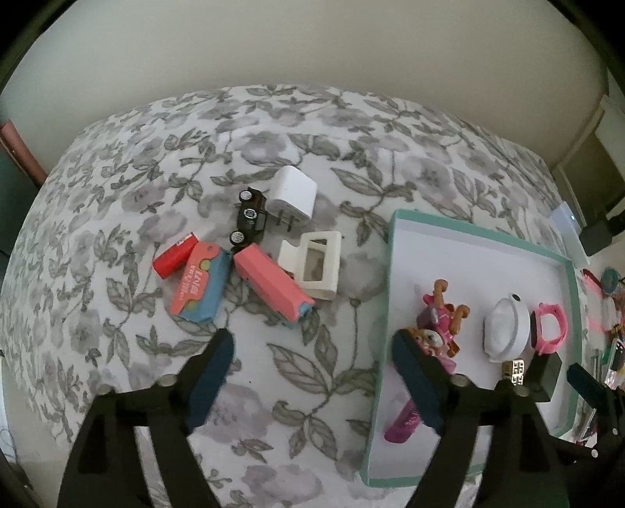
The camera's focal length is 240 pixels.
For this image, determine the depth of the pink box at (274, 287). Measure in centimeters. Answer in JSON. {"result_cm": 16.4}
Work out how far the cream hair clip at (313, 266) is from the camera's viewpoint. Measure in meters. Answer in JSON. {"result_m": 0.187}
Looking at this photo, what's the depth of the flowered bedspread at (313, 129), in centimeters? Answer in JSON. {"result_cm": 28.2}
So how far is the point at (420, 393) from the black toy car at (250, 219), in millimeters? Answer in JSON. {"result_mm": 179}
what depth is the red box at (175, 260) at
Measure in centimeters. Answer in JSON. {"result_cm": 19.5}
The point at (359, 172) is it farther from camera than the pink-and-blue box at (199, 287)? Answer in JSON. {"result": true}
